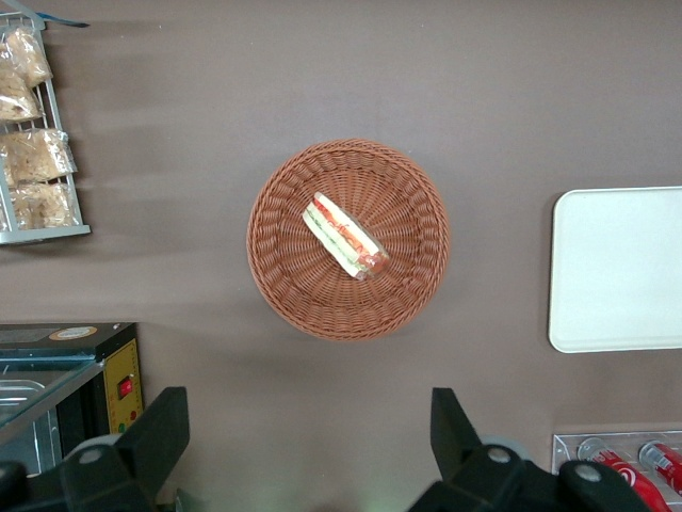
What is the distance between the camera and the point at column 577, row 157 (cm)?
60.7
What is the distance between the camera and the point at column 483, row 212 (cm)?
62.1
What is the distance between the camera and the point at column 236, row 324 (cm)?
64.0
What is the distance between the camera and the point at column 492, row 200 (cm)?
61.8
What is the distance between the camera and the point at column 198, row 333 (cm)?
64.1
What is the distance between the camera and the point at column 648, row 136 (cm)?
60.5
